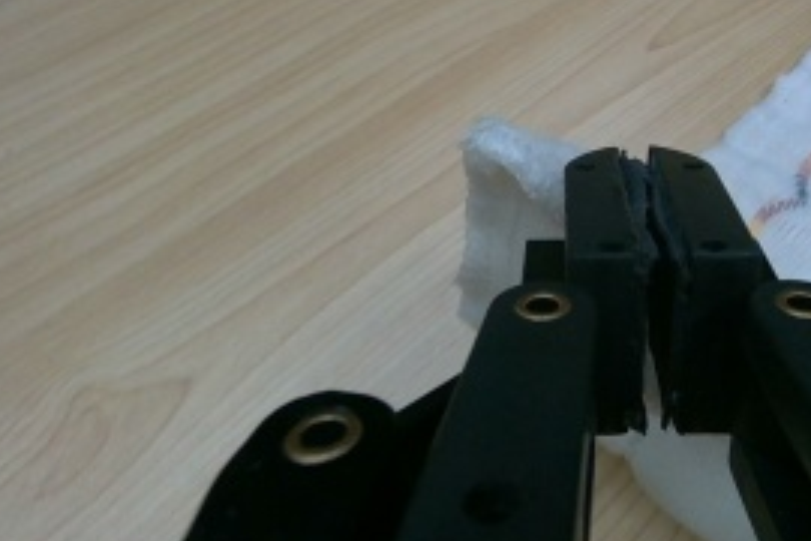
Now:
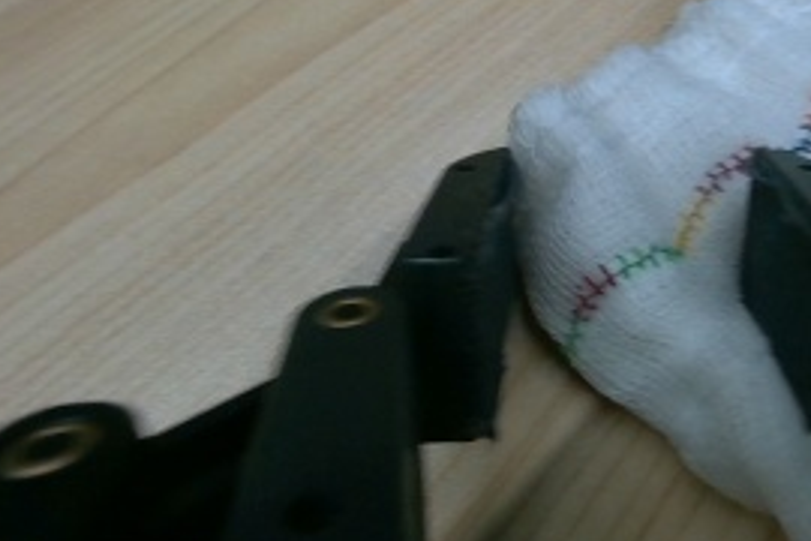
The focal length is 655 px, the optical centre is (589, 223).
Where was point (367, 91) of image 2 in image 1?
[642, 122]
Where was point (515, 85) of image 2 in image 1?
[725, 121]
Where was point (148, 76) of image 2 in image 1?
[519, 111]
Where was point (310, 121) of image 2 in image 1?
[612, 137]
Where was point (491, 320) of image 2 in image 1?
on the gripper
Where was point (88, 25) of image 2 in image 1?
[481, 83]
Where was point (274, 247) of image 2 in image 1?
hidden
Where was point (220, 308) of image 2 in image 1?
hidden
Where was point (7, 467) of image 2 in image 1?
on the gripper
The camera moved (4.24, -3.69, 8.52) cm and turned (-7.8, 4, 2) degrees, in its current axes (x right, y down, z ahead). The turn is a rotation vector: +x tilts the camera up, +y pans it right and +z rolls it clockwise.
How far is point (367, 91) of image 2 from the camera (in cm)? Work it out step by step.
Same point in image 1: (642, 122)
Lens distortion: small
Without the rotation = (642, 122) rotated by (7.8, -4, -2) degrees = (592, 28)
Shift in x = 592 − 367 = 225 px
Pixels from centre = 592 − 589 = 3 px
Depth = (focal length × move right − pixels from centre × move ahead) ÷ shift = (655 × 4.24 − 3 × 8.52) ÷ 225 = (2777.2 − 25.56) ÷ 225 = 2751.64 ÷ 225 = 12.2 cm
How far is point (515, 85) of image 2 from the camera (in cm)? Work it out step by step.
Same point in image 1: (725, 121)
Lens distortion: small
Without the rotation = (725, 121) rotated by (7.8, -4, -2) degrees = (676, 25)
Shift in x = 676 − 515 = 161 px
Pixels from centre = 676 − 589 = 87 px
Depth = (focal length × move right − pixels from centre × move ahead) ÷ shift = (655 × 4.24 − 87 × 8.52) ÷ 161 = (2777.2 − 741.24) ÷ 161 = 2035.96 ÷ 161 = 12.6 cm
